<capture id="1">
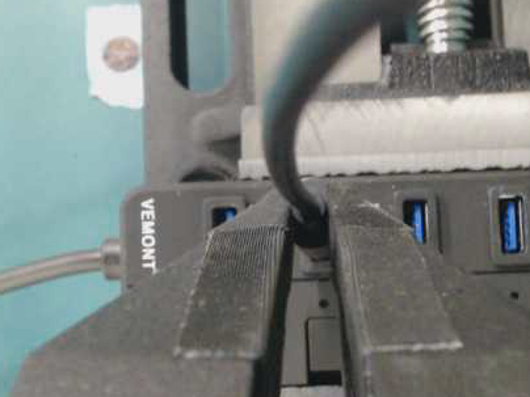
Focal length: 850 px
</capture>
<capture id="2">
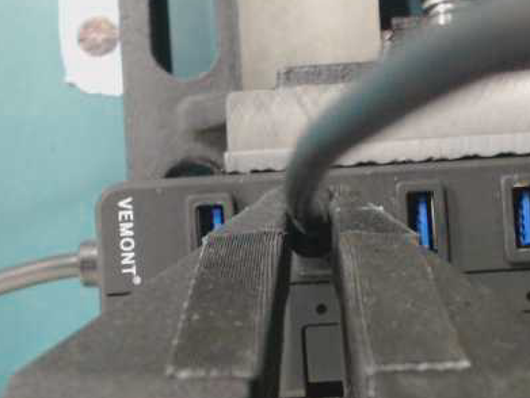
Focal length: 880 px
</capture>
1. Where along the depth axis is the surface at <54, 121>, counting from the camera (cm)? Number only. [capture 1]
25.2
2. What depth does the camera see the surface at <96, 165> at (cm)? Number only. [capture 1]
25.0
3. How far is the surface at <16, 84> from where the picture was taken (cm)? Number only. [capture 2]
24.1
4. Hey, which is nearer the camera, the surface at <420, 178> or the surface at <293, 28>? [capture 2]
surface at <420, 178>
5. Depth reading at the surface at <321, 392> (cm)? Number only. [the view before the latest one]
18.4
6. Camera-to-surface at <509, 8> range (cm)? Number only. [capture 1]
21.7
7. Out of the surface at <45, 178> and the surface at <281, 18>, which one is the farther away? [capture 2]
surface at <45, 178>
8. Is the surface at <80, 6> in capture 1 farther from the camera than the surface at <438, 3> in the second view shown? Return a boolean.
True
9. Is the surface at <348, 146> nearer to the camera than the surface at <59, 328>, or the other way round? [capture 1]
surface at <348, 146>
